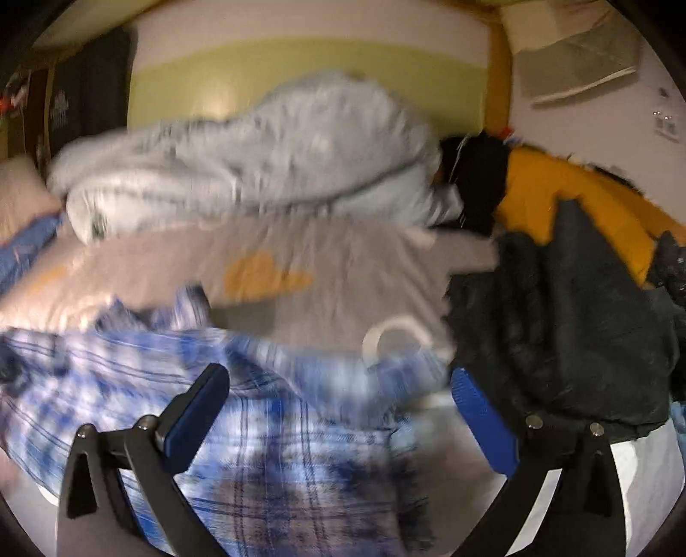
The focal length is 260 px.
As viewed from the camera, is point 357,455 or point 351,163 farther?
point 351,163

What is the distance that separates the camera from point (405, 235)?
1.634 ft

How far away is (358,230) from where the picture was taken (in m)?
0.511

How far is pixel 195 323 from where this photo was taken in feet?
0.779

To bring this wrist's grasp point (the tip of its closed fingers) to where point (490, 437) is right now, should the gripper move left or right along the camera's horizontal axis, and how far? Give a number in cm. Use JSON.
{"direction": "right", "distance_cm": 5.0}

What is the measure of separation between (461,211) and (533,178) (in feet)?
0.797

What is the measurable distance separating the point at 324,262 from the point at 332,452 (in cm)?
30.9

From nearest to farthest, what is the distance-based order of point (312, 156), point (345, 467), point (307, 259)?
1. point (345, 467)
2. point (307, 259)
3. point (312, 156)

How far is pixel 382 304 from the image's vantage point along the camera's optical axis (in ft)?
1.078

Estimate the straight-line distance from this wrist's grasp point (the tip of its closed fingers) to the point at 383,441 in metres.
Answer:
0.073

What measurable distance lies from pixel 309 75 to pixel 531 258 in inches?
34.46

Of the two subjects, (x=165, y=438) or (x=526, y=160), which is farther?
(x=526, y=160)

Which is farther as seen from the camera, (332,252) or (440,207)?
(440,207)

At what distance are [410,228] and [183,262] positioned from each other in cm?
44.9

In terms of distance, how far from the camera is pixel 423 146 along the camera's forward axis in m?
0.519

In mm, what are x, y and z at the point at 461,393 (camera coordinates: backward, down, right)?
(-100, 45, 53)

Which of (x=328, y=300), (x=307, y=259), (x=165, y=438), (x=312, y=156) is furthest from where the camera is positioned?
(x=312, y=156)

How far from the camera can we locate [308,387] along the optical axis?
0.171m

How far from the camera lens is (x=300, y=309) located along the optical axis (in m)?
0.320

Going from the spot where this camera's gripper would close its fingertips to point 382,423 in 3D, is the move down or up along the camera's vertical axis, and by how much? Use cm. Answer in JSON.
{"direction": "down", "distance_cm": 5.5}

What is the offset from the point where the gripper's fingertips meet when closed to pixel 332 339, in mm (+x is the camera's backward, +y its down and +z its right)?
(-148, 17, -9)

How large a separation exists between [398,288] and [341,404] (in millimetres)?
224

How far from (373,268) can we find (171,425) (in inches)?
14.16

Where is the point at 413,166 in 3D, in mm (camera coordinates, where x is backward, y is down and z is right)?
(-535, -278, 166)

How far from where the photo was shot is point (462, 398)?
0.321 feet

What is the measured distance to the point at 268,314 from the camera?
31.1 centimetres

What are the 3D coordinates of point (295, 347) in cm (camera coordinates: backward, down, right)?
(-26.6, 6.0, -4.7)
